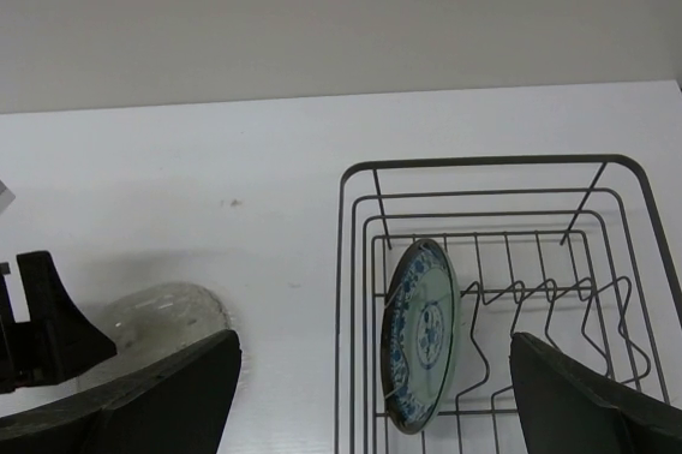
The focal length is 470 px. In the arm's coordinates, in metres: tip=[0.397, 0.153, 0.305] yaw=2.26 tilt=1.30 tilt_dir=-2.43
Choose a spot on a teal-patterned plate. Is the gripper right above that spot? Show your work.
Teal-patterned plate: at (419, 334)
Spot straight below the gripper: (402, 434)
Error right in the image ~ 0.015 m
Error up in the image ~ 0.077 m
Image right, in the arm's axes = (cos(yaw), sin(yaw)) = (cos(2.26), sin(2.26)) = (-0.636, 0.772)
Image up, in the arm's axes = (-sin(yaw), cos(yaw)) = (-0.772, -0.636)
Move = error right * image right + error up * image up = 0.015 * (-0.636, 0.772) + 0.077 * (-0.772, -0.636) = (-0.069, -0.037) m
New position = tip + move = (0.397, 0.153) + (-0.069, -0.037) = (0.328, 0.116) m
Length of the move = sqrt((-0.069)**2 + (-0.037)**2) = 0.078 m
Lined up (within 0.02 m)? 0.078 >= 0.02, so no
